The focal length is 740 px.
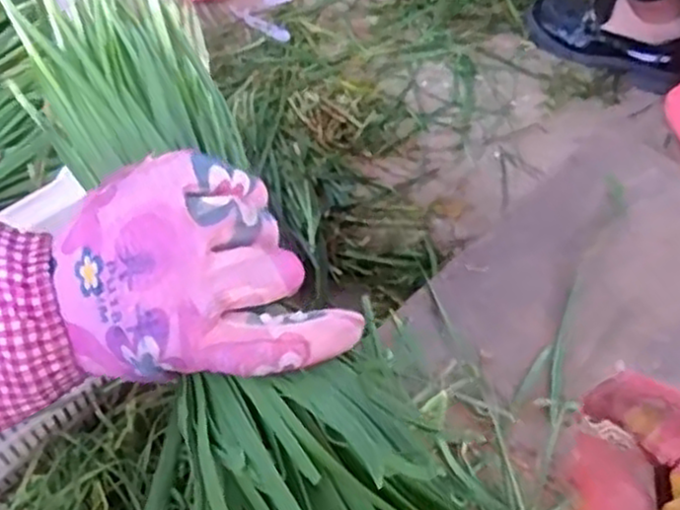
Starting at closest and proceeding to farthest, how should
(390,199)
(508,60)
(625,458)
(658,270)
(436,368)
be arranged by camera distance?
1. (625,458)
2. (436,368)
3. (658,270)
4. (390,199)
5. (508,60)

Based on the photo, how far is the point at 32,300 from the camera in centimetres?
30.2

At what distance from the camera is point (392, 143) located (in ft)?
3.39

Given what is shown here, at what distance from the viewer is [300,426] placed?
0.931 ft

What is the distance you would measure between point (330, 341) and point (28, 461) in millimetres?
492

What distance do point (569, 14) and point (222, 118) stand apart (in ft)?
3.16

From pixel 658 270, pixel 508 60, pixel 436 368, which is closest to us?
pixel 436 368

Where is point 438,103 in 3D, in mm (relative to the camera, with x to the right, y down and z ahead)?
(137, -207, 1089)

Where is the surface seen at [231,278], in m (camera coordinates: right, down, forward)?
(-0.042, 0.010, 0.284)

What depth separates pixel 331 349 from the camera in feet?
0.97

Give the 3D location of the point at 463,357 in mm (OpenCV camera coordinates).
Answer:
(97, 83, 582)

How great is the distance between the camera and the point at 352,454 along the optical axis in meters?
0.28

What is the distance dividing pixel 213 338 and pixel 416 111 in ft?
2.77

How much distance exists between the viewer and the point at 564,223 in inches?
26.31

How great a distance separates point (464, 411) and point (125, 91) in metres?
0.34

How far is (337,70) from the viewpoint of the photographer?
110.3cm

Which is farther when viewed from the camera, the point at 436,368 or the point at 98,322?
the point at 436,368

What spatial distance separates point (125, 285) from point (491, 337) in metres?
0.38

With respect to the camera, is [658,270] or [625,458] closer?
[625,458]

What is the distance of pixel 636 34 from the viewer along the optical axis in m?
1.18

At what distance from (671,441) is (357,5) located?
108.0cm

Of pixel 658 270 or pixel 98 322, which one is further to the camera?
pixel 658 270

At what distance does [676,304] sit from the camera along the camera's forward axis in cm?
62.1
